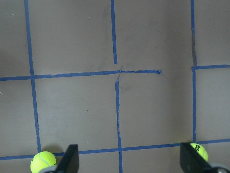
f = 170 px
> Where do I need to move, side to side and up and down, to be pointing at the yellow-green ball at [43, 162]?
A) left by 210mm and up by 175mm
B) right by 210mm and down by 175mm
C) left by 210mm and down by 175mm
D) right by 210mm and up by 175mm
C
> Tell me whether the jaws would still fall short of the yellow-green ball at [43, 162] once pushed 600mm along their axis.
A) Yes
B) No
B
